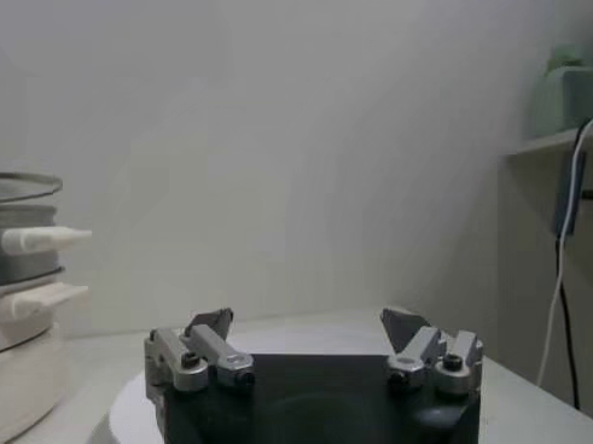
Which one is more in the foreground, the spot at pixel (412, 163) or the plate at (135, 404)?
The plate at (135, 404).
